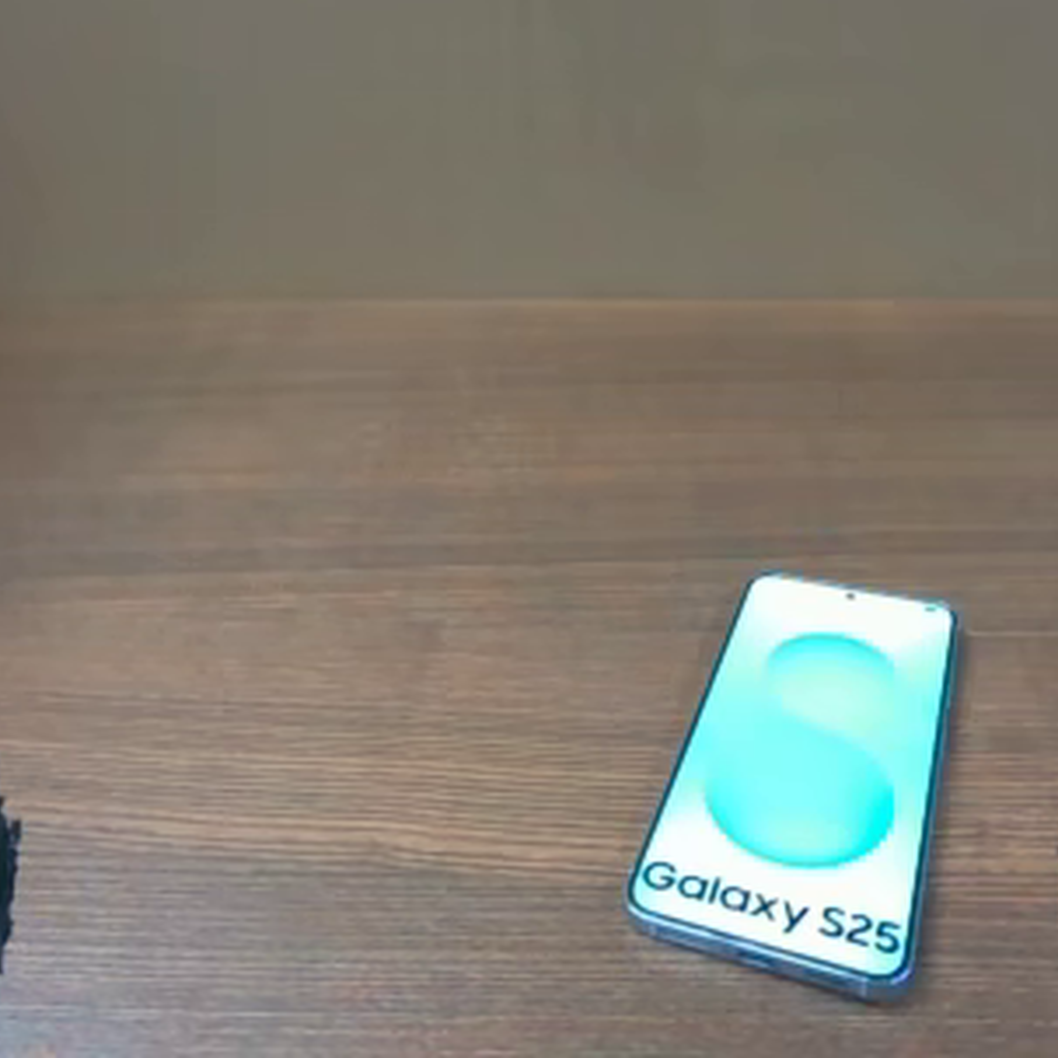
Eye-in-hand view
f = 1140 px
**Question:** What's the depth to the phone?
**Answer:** The z-distance from the camera to the phone is 29.6cm.

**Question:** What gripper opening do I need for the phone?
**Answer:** To fit around the phone, the fingers should spread 7.0cm.

